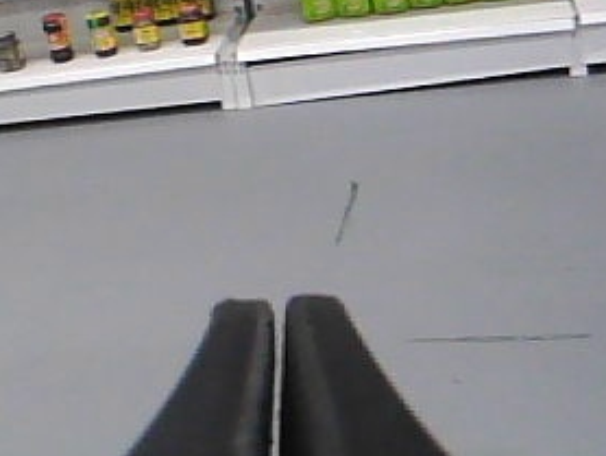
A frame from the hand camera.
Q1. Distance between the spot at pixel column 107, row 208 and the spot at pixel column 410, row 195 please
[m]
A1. 0.69 meters

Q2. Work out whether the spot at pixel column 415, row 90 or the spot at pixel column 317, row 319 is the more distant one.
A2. the spot at pixel column 415, row 90

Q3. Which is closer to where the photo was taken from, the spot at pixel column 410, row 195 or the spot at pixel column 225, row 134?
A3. the spot at pixel column 410, row 195

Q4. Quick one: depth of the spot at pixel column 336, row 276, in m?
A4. 2.01 meters

